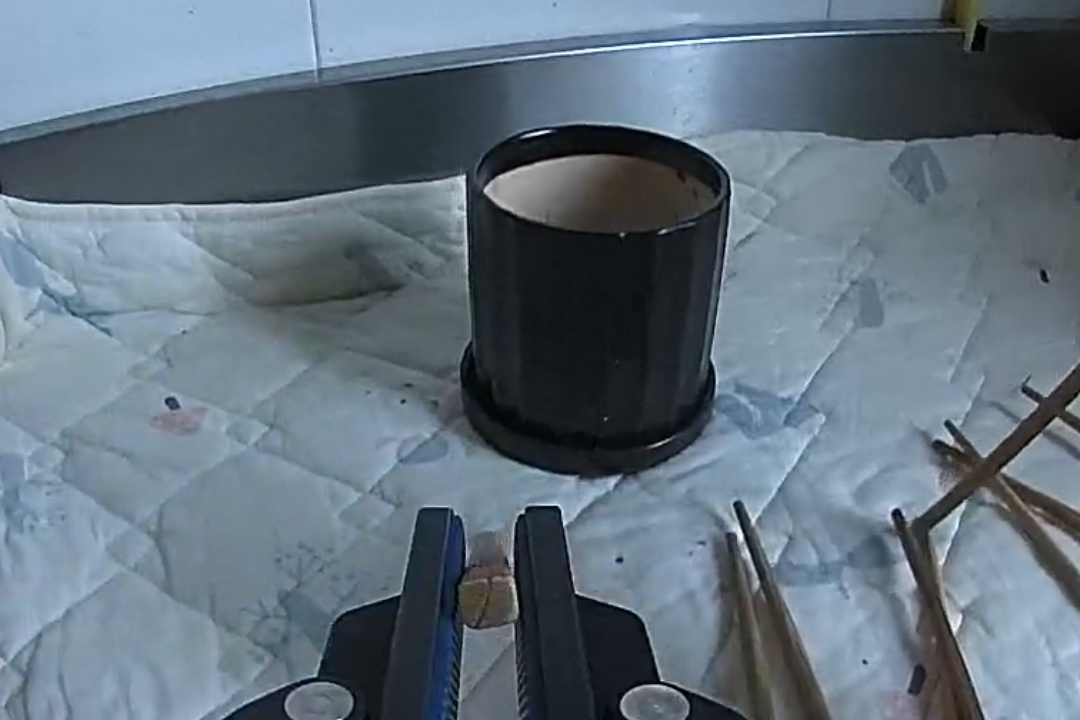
How much jaw opening does the dark round holder at column 633, row 235 require? A rough figure will do. Spell it out.
ninety-seven millimetres
how long is the thing, the dark round holder at column 633, row 235
A rough figure will do. Spell it out.
one hundred fifty-four millimetres
From where this photo was taken, how far away is the chopstick at column 1053, row 557? A rough figure will do. Spell it out.
two hundred eighty-seven millimetres
Tell me the distance from the viewpoint to the dark round holder at column 633, row 235. A rough figure will do. Spell it out.
three hundred three millimetres
